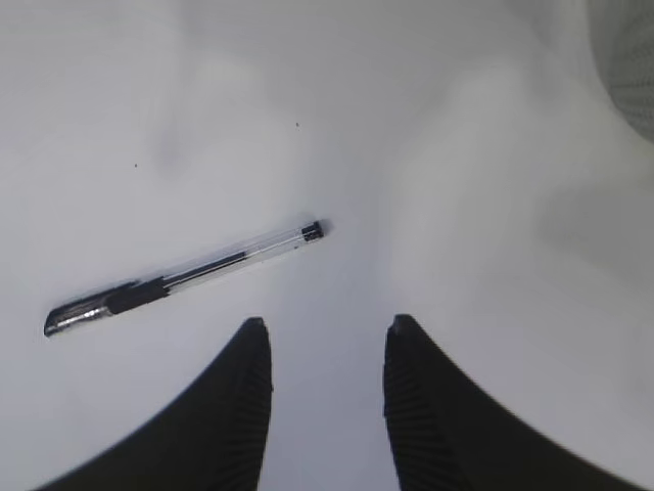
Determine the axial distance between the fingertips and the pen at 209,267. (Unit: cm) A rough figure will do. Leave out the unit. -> 12
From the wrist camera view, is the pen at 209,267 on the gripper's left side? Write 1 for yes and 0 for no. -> 1
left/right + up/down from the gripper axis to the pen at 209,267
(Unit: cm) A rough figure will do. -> left 5; down 5
